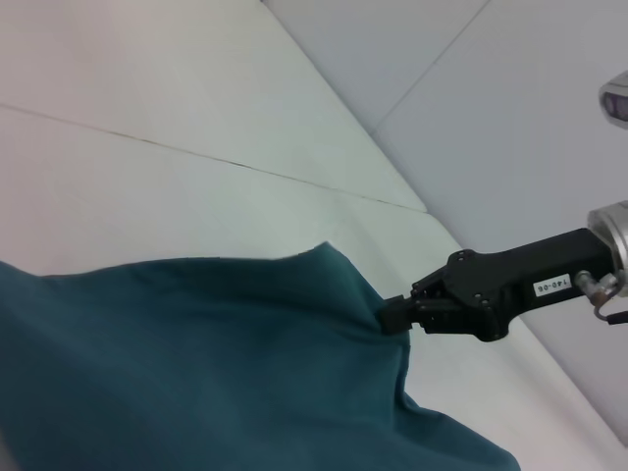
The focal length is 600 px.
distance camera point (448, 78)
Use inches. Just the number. 37.8
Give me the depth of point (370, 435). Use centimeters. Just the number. 37.4
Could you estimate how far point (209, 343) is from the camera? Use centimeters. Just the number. 33.8
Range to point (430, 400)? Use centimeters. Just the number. 51.5
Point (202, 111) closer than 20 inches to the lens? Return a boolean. false
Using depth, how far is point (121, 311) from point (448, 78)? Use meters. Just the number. 0.769
